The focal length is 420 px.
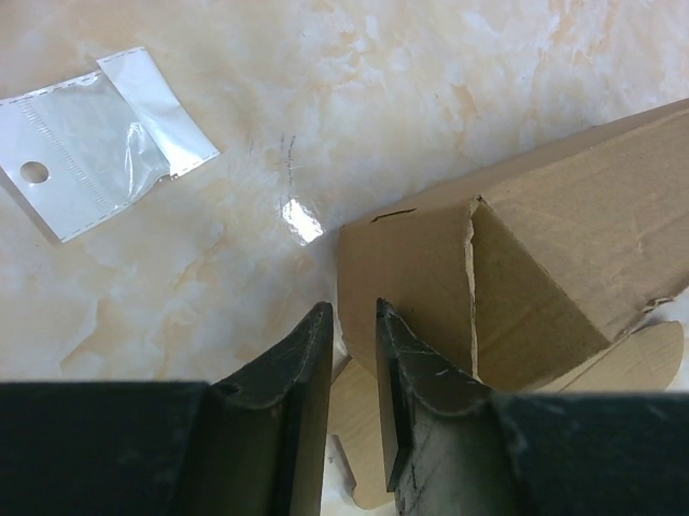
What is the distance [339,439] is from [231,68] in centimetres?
17.2

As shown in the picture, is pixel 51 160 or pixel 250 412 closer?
pixel 250 412

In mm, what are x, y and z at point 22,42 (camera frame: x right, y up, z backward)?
(-121, 80, -154)

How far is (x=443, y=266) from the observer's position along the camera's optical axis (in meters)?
0.123

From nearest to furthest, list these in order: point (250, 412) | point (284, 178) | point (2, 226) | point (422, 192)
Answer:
1. point (250, 412)
2. point (2, 226)
3. point (284, 178)
4. point (422, 192)

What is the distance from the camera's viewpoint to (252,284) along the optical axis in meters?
0.182

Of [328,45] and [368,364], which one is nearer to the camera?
[368,364]

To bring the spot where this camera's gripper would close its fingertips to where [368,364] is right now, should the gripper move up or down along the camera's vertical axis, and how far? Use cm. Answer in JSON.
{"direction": "down", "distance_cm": 2.7}

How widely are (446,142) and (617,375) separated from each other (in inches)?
7.40

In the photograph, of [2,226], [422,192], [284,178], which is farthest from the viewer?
[422,192]

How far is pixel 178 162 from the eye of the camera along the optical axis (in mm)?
169

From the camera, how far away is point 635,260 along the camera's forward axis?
4.33 inches

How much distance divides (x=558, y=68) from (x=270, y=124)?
20.3 cm

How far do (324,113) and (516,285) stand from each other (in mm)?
133

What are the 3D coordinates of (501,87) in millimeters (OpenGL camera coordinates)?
(91, 103, -252)

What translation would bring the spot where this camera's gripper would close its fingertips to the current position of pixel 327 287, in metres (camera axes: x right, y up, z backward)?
(-0.011, 0.006, -0.047)

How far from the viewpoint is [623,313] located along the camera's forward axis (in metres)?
0.100

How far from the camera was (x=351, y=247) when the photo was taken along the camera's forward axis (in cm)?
18.3

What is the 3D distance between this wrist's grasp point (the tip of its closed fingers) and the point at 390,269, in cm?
2.1

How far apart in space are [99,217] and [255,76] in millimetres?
91

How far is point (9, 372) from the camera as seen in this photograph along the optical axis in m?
0.145

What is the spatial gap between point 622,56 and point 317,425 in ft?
1.154

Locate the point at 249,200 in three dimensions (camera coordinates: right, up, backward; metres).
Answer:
(-0.044, 0.026, -0.184)

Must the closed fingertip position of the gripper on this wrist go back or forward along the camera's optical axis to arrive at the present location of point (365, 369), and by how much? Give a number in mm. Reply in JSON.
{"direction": "forward", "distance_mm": 43}

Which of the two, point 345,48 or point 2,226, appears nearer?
point 2,226

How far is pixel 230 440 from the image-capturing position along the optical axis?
0.042m

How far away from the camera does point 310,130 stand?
0.199 m
